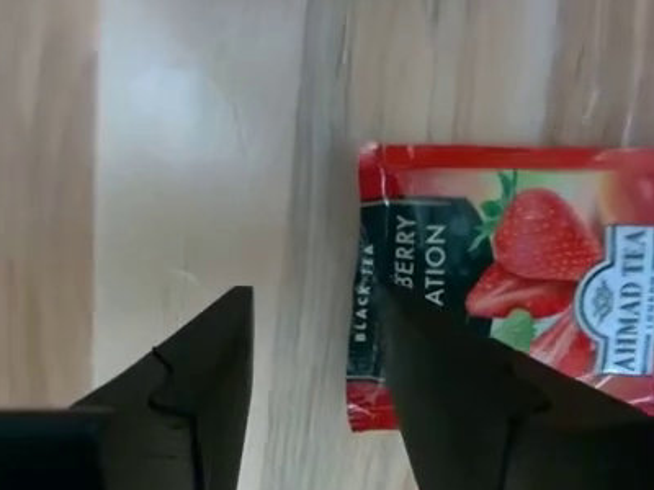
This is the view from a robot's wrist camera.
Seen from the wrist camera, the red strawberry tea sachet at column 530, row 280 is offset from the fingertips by 4.4 cm to the right.
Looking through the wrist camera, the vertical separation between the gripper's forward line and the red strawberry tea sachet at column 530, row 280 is 0.5 cm up.
